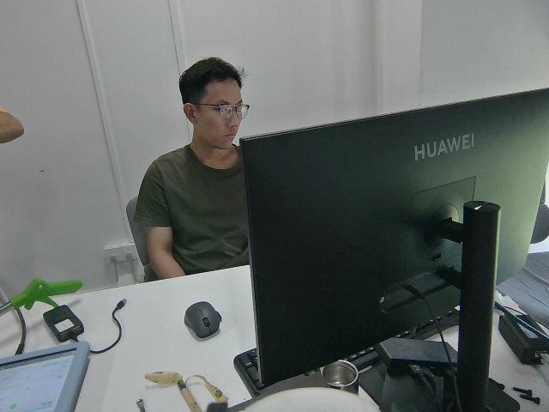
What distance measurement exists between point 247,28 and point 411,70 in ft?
2.930

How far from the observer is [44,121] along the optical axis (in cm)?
199.4

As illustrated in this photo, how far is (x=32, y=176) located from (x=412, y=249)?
2120 mm

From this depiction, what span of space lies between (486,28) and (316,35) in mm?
860

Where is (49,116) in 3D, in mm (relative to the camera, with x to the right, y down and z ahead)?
(-1138, -445, 1992)

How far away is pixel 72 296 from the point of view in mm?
1019

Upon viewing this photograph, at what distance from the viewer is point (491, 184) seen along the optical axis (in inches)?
21.84

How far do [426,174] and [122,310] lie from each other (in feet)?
2.502

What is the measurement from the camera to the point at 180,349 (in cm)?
78.4

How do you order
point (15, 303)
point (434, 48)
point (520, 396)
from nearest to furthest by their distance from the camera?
point (520, 396) → point (15, 303) → point (434, 48)

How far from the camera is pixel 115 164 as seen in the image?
6.943 ft

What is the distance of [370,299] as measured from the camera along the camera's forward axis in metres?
0.520

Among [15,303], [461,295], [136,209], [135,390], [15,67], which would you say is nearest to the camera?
[461,295]

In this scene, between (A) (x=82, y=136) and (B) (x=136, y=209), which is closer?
(B) (x=136, y=209)

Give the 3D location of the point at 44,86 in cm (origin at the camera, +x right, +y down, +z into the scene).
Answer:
(-113.8, -58.3, 194.7)

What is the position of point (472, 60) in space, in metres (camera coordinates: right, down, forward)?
(0.805, -0.590, 1.621)

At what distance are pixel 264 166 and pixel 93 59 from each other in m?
1.912

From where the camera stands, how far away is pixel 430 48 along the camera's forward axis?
1569 mm

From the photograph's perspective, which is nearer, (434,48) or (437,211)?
(437,211)

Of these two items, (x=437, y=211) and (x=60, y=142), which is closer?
(x=437, y=211)

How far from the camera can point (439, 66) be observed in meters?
1.599

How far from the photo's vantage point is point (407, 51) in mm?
1647

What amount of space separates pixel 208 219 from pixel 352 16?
3.895 ft
